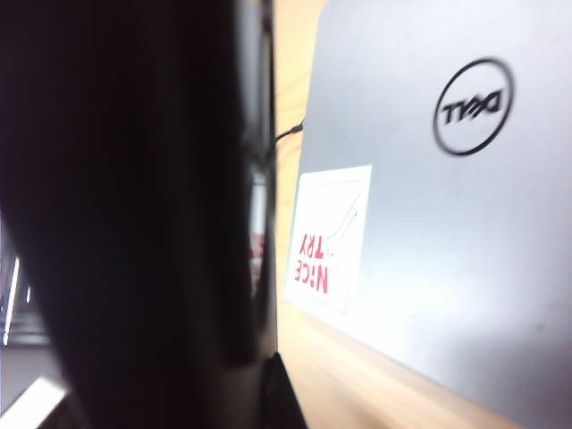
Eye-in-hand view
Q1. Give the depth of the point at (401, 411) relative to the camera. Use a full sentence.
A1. In camera coordinates, the point at (401, 411) has a depth of 20.9 cm.

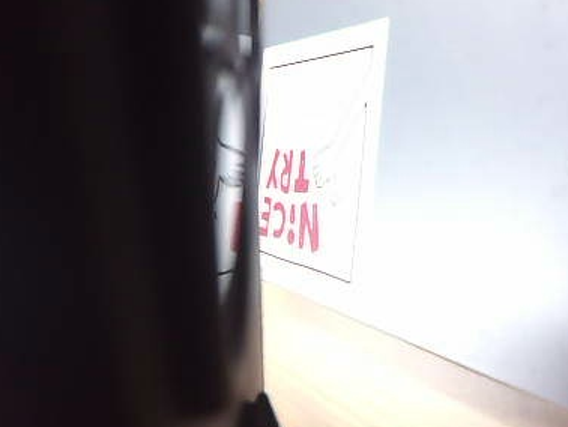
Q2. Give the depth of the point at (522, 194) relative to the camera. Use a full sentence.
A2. In camera coordinates, the point at (522, 194) has a depth of 15.9 cm.

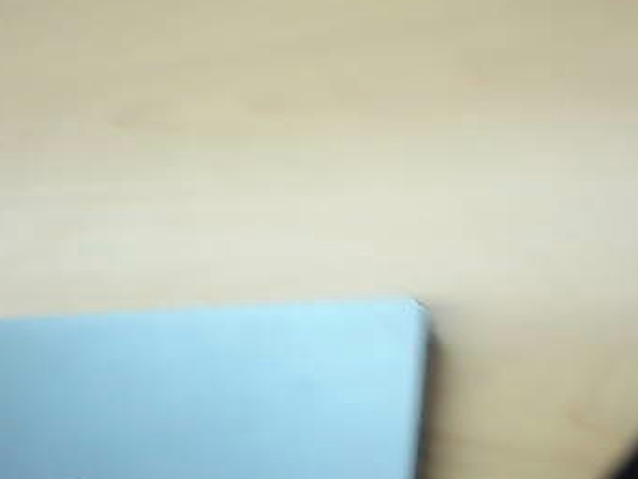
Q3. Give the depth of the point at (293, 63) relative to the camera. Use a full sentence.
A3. In camera coordinates, the point at (293, 63) has a depth of 52.8 cm.

